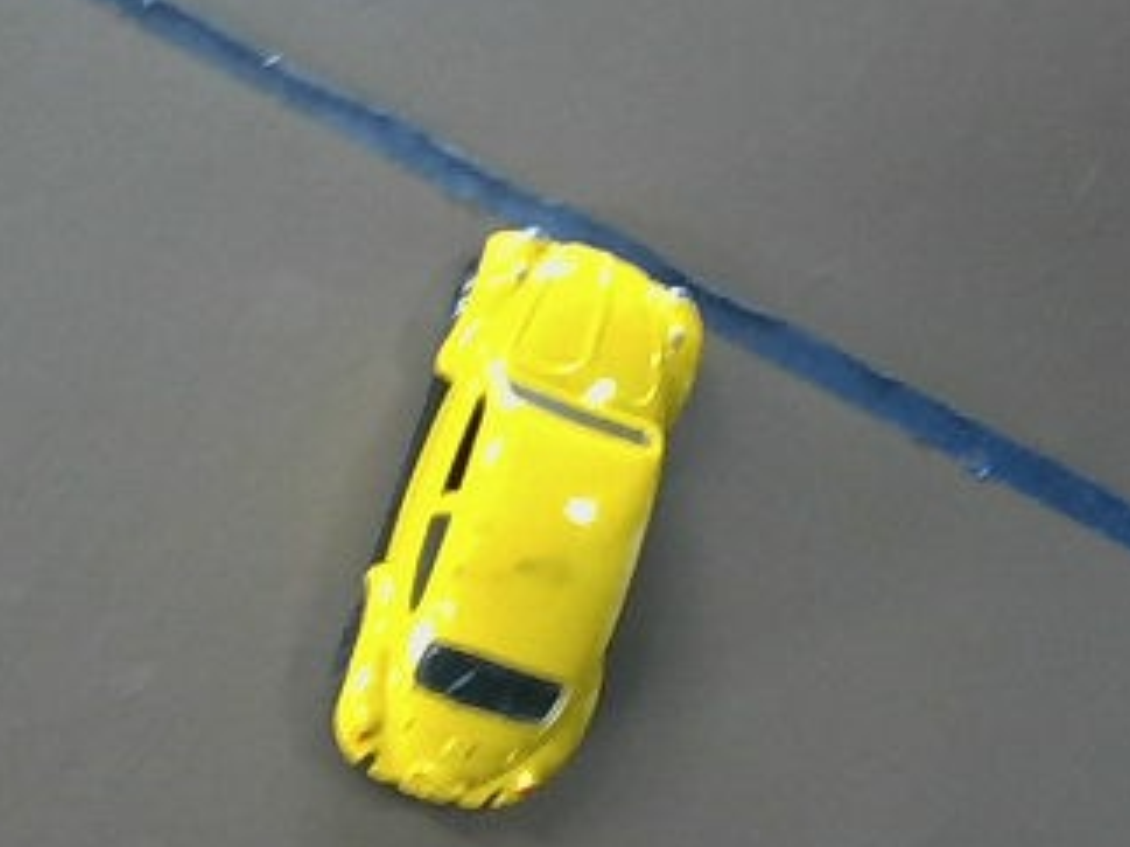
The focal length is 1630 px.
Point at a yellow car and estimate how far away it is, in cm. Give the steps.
Position in the image: (477, 638)
Opposite edges: (428, 800), (605, 254)
Size in pixels = √((605 - 428)² + (800 - 254)²) = 574 px
Real size ≈ 10.6 cm
Depth = focal length × real size / size in pixels = 1630 × 10.6 / 574 = 30.1 cm
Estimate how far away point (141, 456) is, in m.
0.303
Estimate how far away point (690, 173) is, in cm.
34.4
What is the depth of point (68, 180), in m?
0.308
